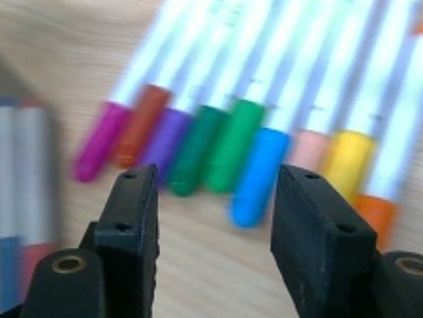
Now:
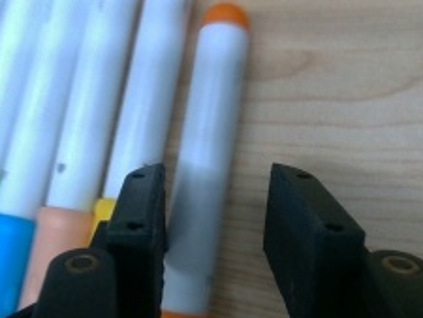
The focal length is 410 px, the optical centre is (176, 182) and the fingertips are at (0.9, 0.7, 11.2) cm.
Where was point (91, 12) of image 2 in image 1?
[343, 16]
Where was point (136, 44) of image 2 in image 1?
[373, 40]
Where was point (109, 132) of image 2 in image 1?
[348, 90]
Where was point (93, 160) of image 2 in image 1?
[336, 105]
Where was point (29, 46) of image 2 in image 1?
[298, 32]
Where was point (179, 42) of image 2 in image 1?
[402, 43]
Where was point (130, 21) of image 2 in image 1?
[369, 25]
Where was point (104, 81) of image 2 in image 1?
[350, 60]
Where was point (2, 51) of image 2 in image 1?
[279, 33]
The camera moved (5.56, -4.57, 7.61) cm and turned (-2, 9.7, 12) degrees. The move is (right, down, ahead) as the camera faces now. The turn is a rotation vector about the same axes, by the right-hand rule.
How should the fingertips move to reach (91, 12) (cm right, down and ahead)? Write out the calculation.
Match in image 1: (343, 16)
Lens distortion: small
Corrected for the turn = (343, 16) rotated by (2, -9.7, -12) degrees = (231, -16)
Shift in x = 231 - 91 = 140 px
Pixels from centre = 231 - 176 = 55 px
Depth = (focal length * move right - pixels from centre * move ahead) / shift = (410 * 5.56 - 55 * 7.61) / 140 = (2279.6 - 418.55) / 140 = 1861.05 / 140 = 13.3 cm
Right of the camera = (x - centre x) * depth / focal length = (91 - 176) * 13.3 / 410 = -2.8 cm
Down from the camera = (y - centre y) * depth / focal length = (12 - 182) * 13.3 / 410 = -5.5 cm
From the fingertips = (right, down, depth) - fingertips = (-2.8, -5.5, 13.3) - (0.9, 0.7, 11.2) = (-3.7, -6.2, 2.1) cm
If I closed now, would that point be between the fingertips? no
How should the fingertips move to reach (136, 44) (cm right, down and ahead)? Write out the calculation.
Match in image 1: (373, 40)
Lens distortion: small
Corrected for the turn = (373, 40) rotated by (2, -9.7, -12) degrees = (263, 3)
Shift in x = 263 - 136 = 127 px
Pixels from centre = 263 - 176 = 87 px
Depth = (focal length * move right - pixels from centre * move ahead) / shift = (410 * 5.56 - 87 * 7.61) / 127 = (2279.6 - 662.07) / 127 = 1617.53 / 127 = 12.7 cm
Right of the camera = (x - centre x) * depth / focal length = (136 - 176) * 12.7 / 410 = -1.2 cm
Down from the camera = (y - centre y) * depth / focal length = (44 - 182) * 12.7 / 410 = -4.3 cm
From the fingertips = (right, down, depth) - fingertips = (-1.2, -4.3, 12.7) - (0.9, 0.7, 11.2) = (-2.1, -5.0, 1.5) cm
If I closed now, would that point be between the fingertips? no
